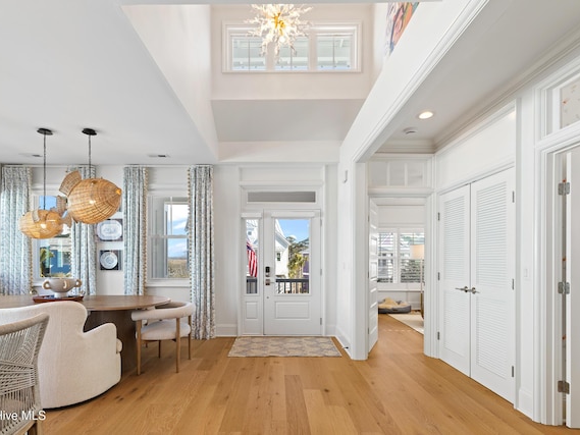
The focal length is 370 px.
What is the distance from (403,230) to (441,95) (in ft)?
17.1

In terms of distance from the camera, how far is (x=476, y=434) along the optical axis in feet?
8.85

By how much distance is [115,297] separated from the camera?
4.38 metres

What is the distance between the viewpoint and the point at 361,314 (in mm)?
4456

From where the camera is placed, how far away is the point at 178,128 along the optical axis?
3938 mm

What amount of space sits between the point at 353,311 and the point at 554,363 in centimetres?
207

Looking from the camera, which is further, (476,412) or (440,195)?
(440,195)

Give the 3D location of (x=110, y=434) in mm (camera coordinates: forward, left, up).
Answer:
(2625, 1288, -1559)

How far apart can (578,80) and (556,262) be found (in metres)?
1.28

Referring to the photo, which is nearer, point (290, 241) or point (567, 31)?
point (567, 31)

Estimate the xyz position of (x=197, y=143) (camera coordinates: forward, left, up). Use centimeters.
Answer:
(448, 113, 91)

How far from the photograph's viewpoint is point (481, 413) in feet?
10.0

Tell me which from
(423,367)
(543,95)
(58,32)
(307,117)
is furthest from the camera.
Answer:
(307,117)

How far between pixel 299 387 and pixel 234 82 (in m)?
3.75

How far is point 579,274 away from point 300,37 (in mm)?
4078

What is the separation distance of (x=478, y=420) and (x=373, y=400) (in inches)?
31.9

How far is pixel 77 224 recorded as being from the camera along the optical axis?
5429 mm

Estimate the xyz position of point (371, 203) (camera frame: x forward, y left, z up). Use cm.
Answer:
(524, -114, 20)

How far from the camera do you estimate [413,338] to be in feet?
18.2

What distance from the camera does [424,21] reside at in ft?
7.65

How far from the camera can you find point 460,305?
415cm

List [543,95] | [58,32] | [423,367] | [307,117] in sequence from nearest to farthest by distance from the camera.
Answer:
1. [58,32]
2. [543,95]
3. [423,367]
4. [307,117]

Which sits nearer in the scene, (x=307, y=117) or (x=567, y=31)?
(x=567, y=31)
